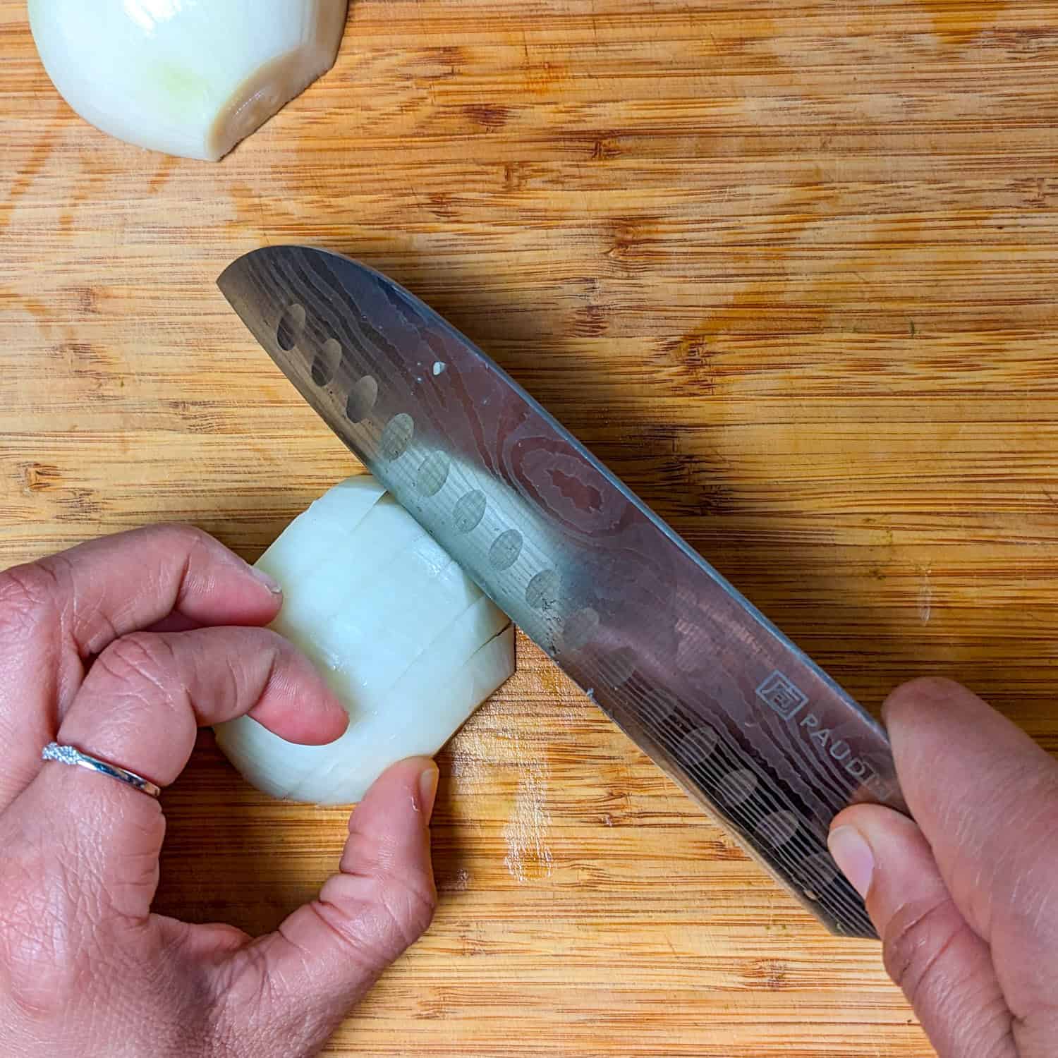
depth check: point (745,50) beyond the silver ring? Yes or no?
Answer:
yes
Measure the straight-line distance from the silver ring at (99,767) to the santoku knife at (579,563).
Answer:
Straight line: 9.2 cm.
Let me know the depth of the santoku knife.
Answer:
Roughly 26.0 cm.
